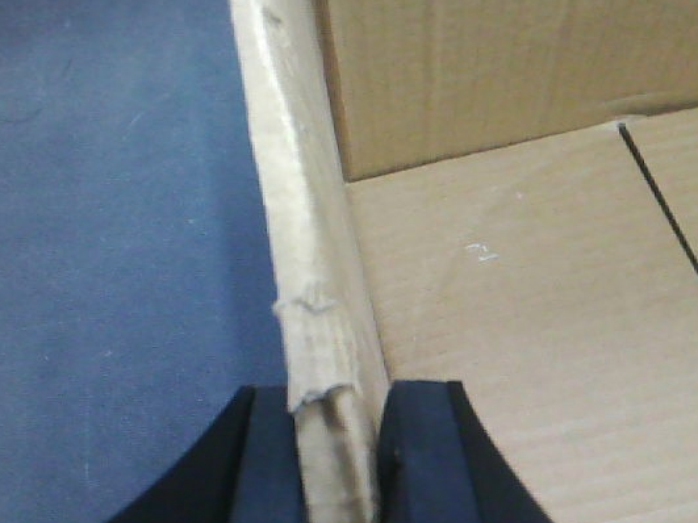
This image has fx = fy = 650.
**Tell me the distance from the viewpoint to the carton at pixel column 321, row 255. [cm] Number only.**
10.3

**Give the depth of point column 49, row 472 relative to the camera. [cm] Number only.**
43.5

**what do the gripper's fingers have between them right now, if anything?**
the edge of a cardboard box's side is between the fingers.

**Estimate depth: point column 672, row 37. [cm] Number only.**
28.8

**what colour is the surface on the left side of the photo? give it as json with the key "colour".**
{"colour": "blue"}

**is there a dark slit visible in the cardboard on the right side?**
yes, there's a dark slit in the cardboard on the right.

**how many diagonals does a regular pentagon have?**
a regular pentagon has five diagonals.

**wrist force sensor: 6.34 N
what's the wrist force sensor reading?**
the wrist force sensor reads 6.34 N.

